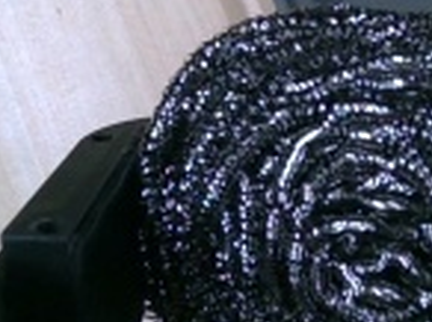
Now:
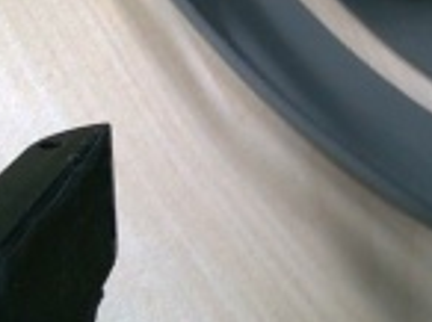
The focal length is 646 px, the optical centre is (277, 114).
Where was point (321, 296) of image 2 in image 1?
out of view
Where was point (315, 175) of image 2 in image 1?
hidden
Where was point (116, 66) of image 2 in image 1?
hidden
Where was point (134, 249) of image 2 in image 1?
hidden
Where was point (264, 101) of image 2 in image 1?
hidden
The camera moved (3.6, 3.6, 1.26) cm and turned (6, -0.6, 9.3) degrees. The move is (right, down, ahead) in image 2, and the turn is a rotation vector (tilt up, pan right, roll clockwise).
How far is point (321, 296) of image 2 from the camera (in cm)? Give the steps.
In image 1: out of view, so can't triangulate
Estimated depth ~ 17.0 cm
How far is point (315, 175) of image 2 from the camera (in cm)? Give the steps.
In image 1: hidden, so can't triangulate
Estimated depth ~ 17.4 cm
